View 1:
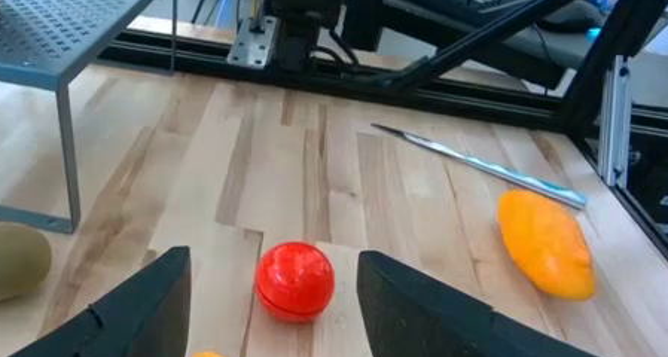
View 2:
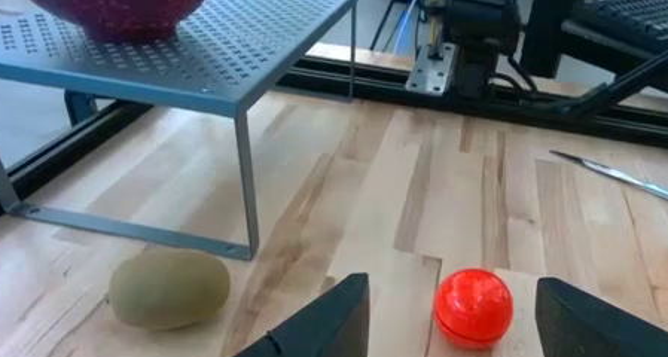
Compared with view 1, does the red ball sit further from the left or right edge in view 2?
Left.
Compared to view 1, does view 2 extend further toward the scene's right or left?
Left.
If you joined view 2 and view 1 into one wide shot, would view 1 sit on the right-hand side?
Yes.
